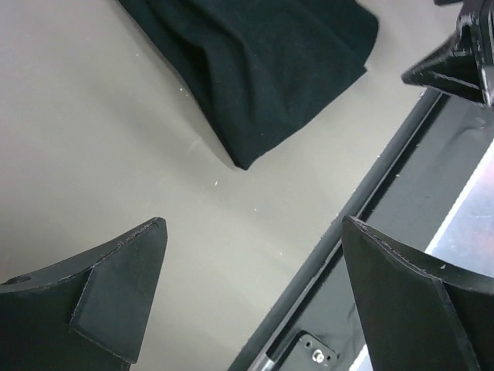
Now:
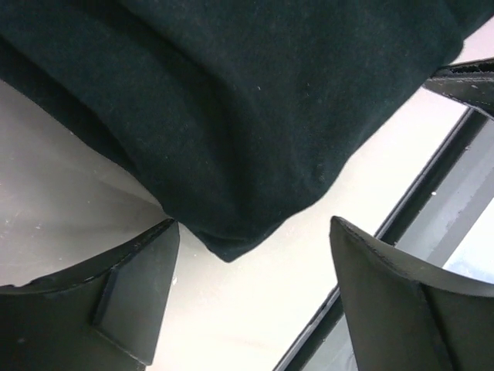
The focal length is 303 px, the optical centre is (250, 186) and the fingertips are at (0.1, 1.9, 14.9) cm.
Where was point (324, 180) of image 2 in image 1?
[292, 112]
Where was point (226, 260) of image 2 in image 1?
[244, 168]
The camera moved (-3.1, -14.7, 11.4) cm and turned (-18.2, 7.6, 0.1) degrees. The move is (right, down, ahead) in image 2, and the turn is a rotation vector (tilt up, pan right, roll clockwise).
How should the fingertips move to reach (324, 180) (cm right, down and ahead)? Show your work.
In image 1: (292, 112)
Lens distortion: small
Corrected for the turn = (292, 112) rotated by (18.2, -7.6, -0.1) degrees = (254, -1)
Shift in y = -1 − 180 = -181 px
Pixels from centre = -1 − 186 = -187 px
Depth = (focal length × move down − pixels from centre × move ahead) / shift = (303 × (-14.7) − (-187) × 11.4) / (-181) = (-4454.1 − (-2131.8)) / (-181) = -2322.3 / (-181) = 12.8 cm
Right of the camera = (x − centre x) × depth / focal length = (324 − 250) × 12.8 / 303 = 3.1 cm
Down from the camera = (y − centre y) × depth / focal length = (180 − 186) × 12.8 / 303 = -0.3 cm
From the fingertips = (right, down, depth) − fingertips = (3.1, -0.3, 12.8) − (0.1, 1.9, 14.9) = (3.0, -2.2, -2.1) cm
If I closed now, would that point be between the fingertips? no
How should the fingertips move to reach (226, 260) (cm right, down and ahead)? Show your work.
In image 1: (244, 168)
Lens distortion: small
Corrected for the turn = (244, 168) rotated by (18.2, -7.6, -0.1) degrees = (201, 65)
Shift in y = 65 − 260 = -195 px
Pixels from centre = 65 − 186 = -121 px
Depth = (focal length × move down − pixels from centre × move ahead) / shift = (303 × (-14.7) − (-121) × 11.4) / (-195) = (-4454.1 − (-1379.4)) / (-195) = -3074.7 / (-195) = 15.8 cm
Right of the camera = (x − centre x) × depth / focal length = (226 − 250) × 15.8 / 303 = -1.3 cm
Down from the camera = (y − centre y) × depth / focal length = (260 − 186) × 15.8 / 303 = 3.9 cm
From the fingertips = (right, down, depth) − fingertips = (-1.3, 3.9, 15.8) − (0.1, 1.9, 14.9) = (-1.4, 2.0, 0.9) cm
If I closed now, would that point be between the fingertips? no
